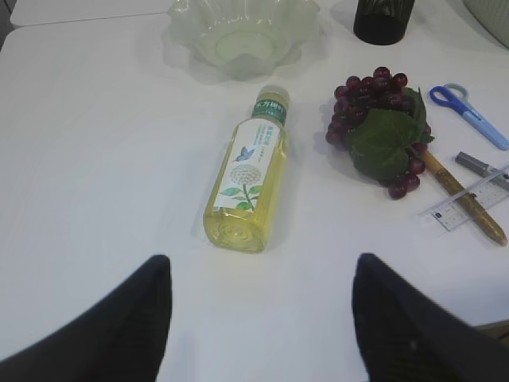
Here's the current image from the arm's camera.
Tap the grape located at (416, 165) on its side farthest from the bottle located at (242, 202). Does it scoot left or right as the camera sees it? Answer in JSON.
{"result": "left"}
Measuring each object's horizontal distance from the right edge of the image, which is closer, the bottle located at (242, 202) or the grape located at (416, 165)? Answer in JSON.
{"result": "the grape"}
